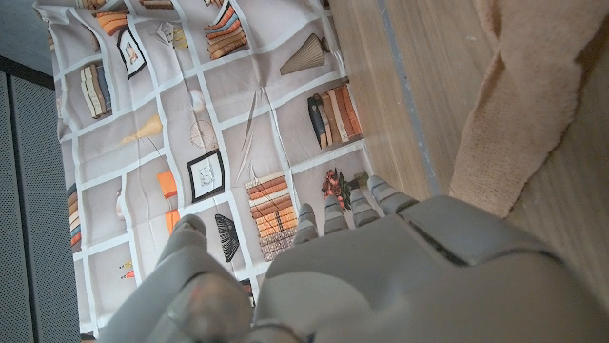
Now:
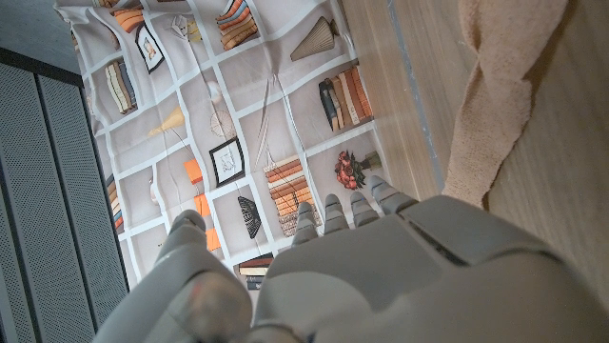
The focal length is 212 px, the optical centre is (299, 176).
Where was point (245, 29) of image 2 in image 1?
[234, 40]
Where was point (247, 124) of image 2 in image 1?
[230, 136]
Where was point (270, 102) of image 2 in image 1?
[256, 115]
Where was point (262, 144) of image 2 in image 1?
[245, 158]
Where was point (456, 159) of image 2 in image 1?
[461, 177]
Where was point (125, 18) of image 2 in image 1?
[107, 20]
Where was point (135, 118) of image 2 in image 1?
[108, 124]
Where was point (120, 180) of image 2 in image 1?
[83, 191]
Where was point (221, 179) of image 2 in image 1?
[197, 194]
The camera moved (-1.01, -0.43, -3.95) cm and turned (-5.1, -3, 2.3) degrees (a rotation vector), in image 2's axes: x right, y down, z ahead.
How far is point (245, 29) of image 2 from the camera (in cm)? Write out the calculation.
In image 1: (234, 40)
Lens distortion: small, but non-square pixels can throw off triangulation
Estimated depth ≈ 59.4 cm
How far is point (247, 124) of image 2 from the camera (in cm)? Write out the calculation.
In image 1: (230, 136)
Lens distortion: small
Without the rotation = (230, 136) rotated by (5.1, 3, -2.3) degrees = (239, 119)
Shift in x = 239 − 247 = -8 px, too small to triangulate
Estimated depth ≈ 59.7 cm
